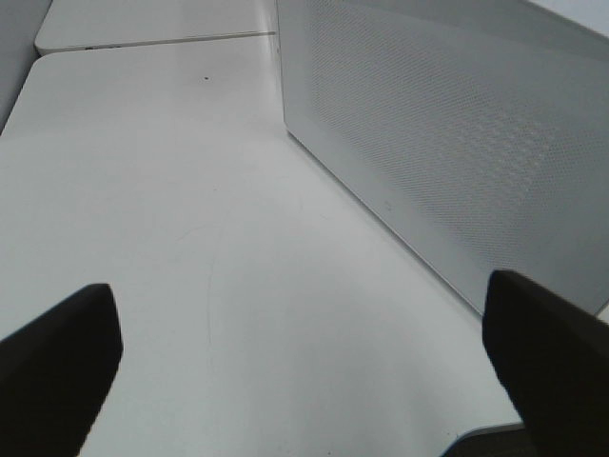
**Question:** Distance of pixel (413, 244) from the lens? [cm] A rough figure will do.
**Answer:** 43

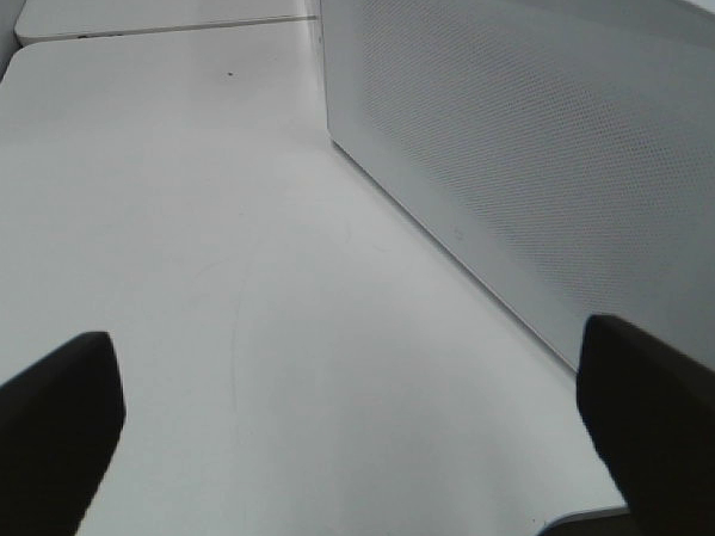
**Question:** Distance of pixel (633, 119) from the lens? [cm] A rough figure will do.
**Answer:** 26

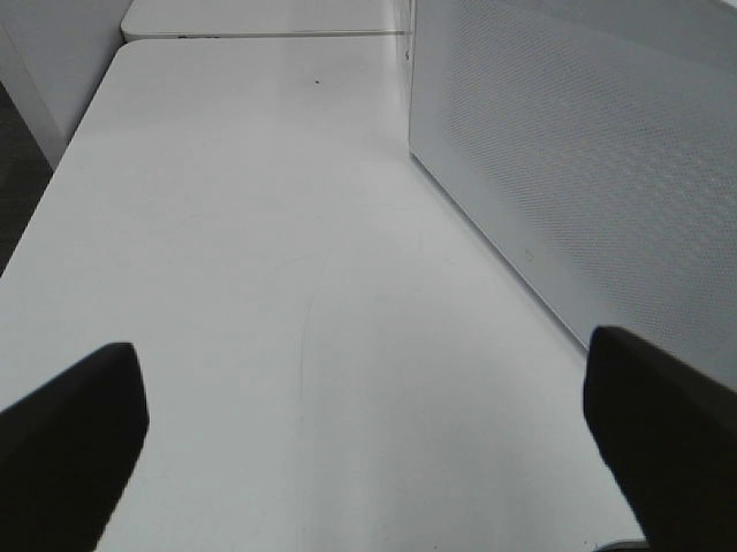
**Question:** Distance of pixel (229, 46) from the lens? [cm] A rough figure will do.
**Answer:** 70

